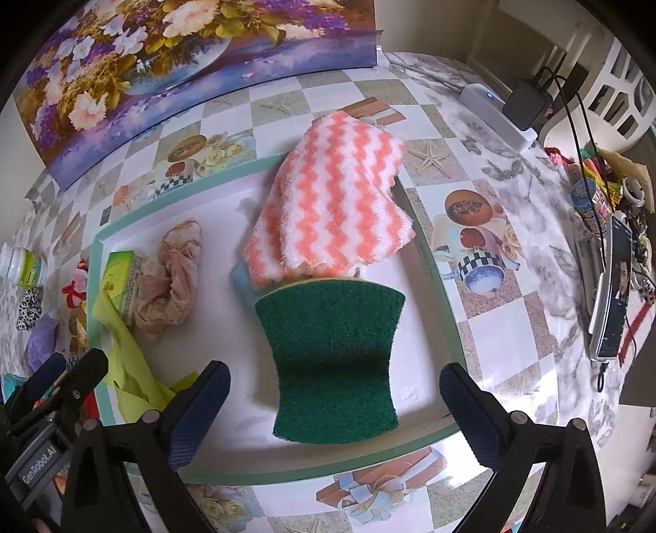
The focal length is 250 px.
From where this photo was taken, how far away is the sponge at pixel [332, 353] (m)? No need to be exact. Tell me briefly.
Looks like 0.12 m.
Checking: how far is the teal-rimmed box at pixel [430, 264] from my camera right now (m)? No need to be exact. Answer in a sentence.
It's roughly 0.16 m from the lens.
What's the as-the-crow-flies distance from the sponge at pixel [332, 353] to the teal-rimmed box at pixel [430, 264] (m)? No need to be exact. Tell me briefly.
Somewhere around 0.09 m.
